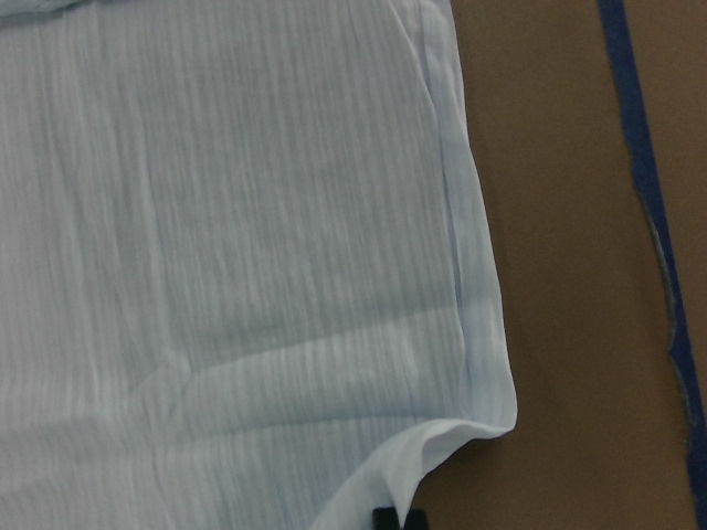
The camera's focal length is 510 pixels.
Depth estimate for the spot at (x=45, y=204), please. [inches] 8.4
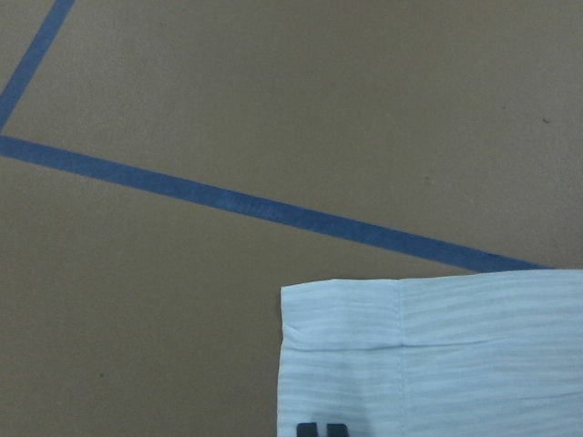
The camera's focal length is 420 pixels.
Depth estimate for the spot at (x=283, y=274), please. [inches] 7.0
